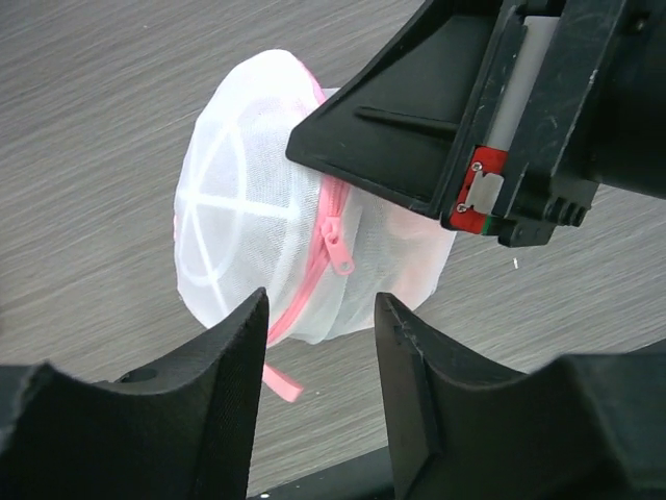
(1) Tell me the distance between the camera and pixel (79, 158). I need it in cm. Reply in plain English.
Solution: The camera is 38.3cm from pixel (79, 158).
(2) From this vantage point, how far off is pixel (508, 61) (cm)? Reply in plain English.
Solution: The depth is 9.0cm.
(3) Which is further into the scene, pixel (506, 301) or pixel (373, 206)? Reply in plain English.
Solution: Pixel (506, 301), I'd say.
(4) what is distance of pixel (288, 229) to the camera
I need it in cm. Reply in plain English.
Solution: The depth is 16.4cm.
(5) how far is it pixel (508, 61) to pixel (180, 125)
I need it in cm. Reply in plain English.
Solution: Somewhere around 34.7cm.
(6) Please tell me the depth of pixel (99, 255) as seen from the camera. I need it in cm. Reply in plain English.
Solution: Estimated at 36.9cm.
(7) depth from camera for pixel (180, 125)
I need it in cm. Reply in plain English.
Solution: Close to 37.7cm.
